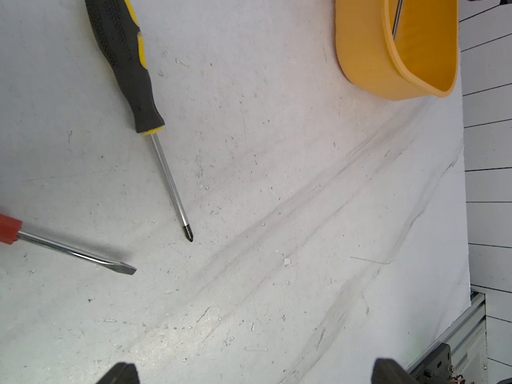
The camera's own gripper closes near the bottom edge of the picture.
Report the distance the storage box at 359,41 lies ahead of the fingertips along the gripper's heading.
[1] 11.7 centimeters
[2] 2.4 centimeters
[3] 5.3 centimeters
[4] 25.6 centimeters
4
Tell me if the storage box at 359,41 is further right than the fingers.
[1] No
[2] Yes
2
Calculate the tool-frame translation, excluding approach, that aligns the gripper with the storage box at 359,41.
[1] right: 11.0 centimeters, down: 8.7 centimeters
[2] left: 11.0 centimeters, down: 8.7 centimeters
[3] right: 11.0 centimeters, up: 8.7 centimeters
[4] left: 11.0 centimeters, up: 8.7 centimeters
3
